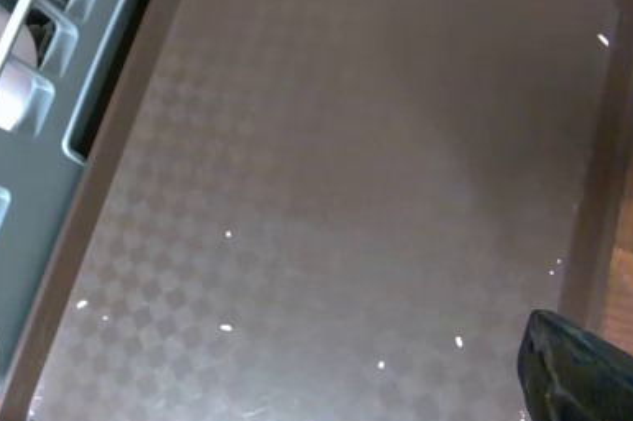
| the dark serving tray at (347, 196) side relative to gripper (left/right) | right |
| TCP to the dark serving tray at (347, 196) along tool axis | 19.9 cm |
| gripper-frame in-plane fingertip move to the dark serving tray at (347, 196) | 5.5 cm right / 7.5 cm down |
